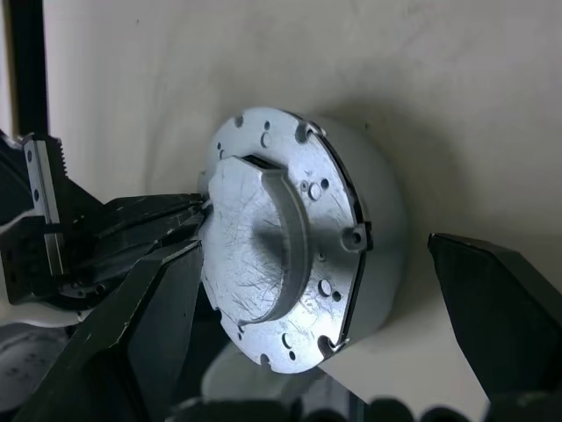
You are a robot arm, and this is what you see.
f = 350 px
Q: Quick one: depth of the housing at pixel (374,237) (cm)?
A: 10.0
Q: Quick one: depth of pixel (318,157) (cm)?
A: 10.0
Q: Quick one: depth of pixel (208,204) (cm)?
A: 13.8
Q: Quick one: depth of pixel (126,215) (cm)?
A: 14.4
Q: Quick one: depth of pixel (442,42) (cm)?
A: 10.6
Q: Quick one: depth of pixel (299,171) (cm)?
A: 10.8
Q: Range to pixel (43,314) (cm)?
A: 15.7
